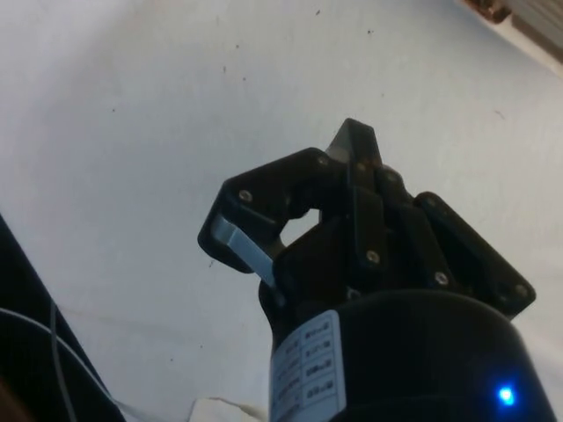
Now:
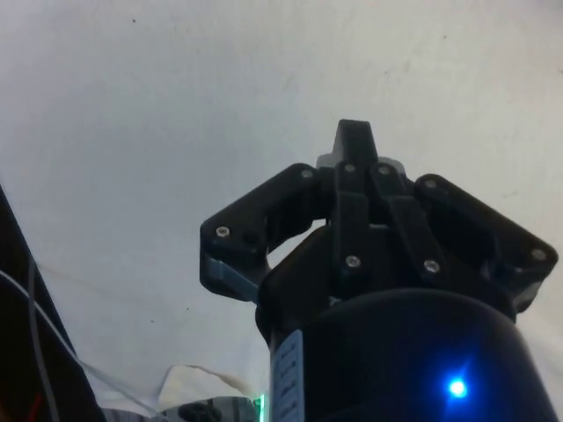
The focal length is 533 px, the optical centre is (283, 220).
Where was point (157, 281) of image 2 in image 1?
[171, 323]
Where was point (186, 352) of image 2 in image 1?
[207, 386]
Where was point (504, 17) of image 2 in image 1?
[436, 72]
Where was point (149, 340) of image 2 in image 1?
[172, 376]
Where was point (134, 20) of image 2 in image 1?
[117, 108]
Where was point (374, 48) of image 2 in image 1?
[326, 110]
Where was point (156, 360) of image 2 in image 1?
[180, 394]
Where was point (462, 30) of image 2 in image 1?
[400, 87]
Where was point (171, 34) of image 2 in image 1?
[150, 116]
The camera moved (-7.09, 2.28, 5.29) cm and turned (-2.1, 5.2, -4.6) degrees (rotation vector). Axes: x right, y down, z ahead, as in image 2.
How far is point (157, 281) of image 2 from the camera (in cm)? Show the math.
Match in image 1: (171, 323)
Lens distortion: small
With the camera's turn undone = (171, 323) rotated by (2.1, -5.2, 4.6) degrees = (113, 294)
Shift in x = 113 - 157 = -44 px
Pixels from centre = 113 - 283 = -170 px
Depth = (focal length × move right - pixels from centre × move ahead) / shift = (533 × (-7.09) - (-170) × 5.29) / (-44) = (-3778.97 - (-899.3)) / (-44) = -2879.67 / (-44) = 65.4 cm
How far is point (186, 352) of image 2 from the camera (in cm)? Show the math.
Match in image 1: (207, 386)
Lens distortion: small
With the camera's turn undone = (207, 386) rotated by (2.1, -5.2, 4.6) degrees = (145, 359)
Shift in x = 145 - 186 = -41 px
Pixels from centre = 145 - 283 = -138 px
Depth = (focal length × move right - pixels from centre × move ahead) / shift = (533 × (-7.09) - (-138) × 5.29) / (-41) = (-3778.97 - (-730.02)) / (-41) = -3048.95 / (-41) = 74.4 cm
